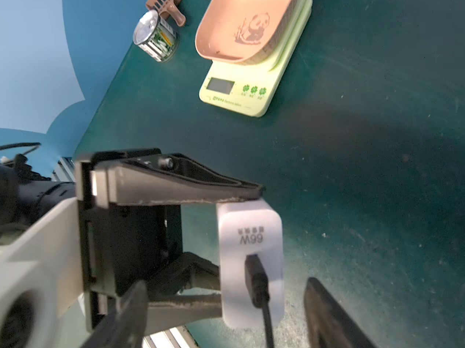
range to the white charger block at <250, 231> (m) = 0.109
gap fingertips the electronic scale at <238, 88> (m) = 0.317
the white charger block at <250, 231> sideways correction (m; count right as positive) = +0.013
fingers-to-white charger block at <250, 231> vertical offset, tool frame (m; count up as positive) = +0.013
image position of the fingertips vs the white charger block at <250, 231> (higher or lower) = lower
